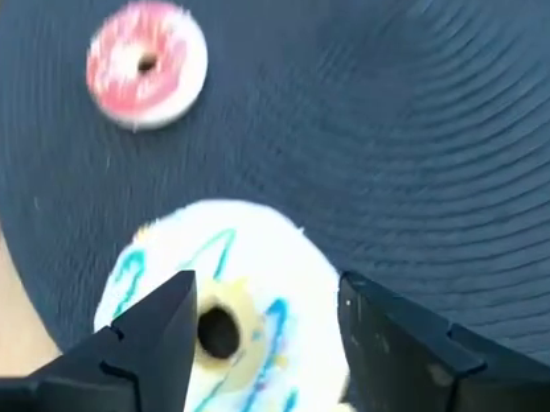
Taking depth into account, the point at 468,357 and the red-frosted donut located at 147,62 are 5.5 inches apart.
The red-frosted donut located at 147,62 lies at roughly 6.1 inches from the camera.
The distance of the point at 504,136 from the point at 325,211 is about 2.3 inches.
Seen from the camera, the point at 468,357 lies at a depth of 2.6 inches.
